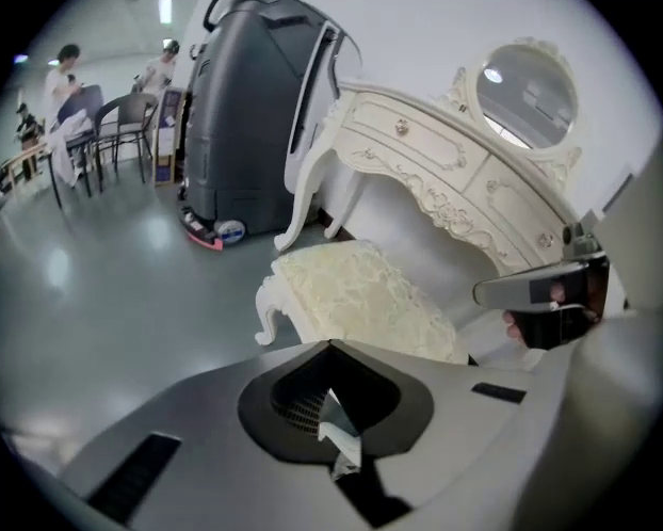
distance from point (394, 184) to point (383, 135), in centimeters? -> 46.0 centimetres
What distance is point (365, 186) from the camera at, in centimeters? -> 85.8 centimetres
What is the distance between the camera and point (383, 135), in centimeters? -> 34.4 centimetres
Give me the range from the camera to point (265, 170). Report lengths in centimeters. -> 59.1 centimetres
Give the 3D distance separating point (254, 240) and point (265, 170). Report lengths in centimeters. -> 35.1 centimetres
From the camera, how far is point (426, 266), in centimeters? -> 76.7 centimetres
